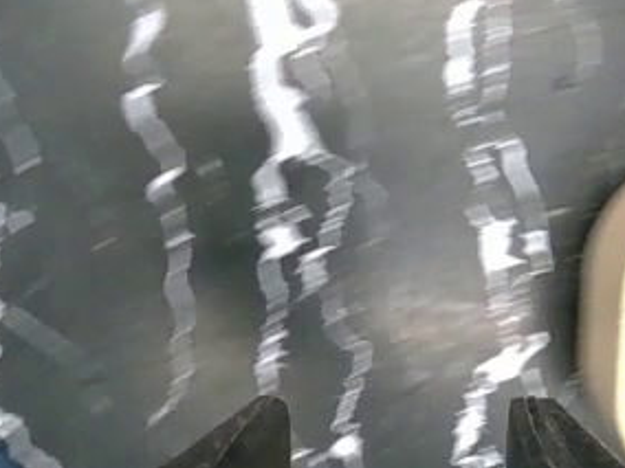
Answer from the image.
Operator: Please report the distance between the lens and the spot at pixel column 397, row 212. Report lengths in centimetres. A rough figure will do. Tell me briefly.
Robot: From the lens, the spot at pixel column 397, row 212 is about 26 centimetres away.
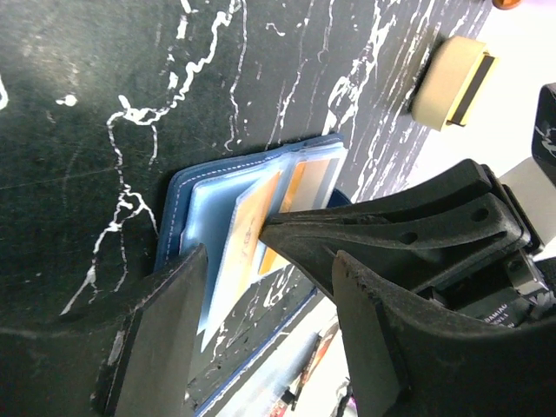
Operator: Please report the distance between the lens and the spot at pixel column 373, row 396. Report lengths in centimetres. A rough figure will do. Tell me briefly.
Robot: From the lens, the spot at pixel column 373, row 396 is about 9 centimetres away.
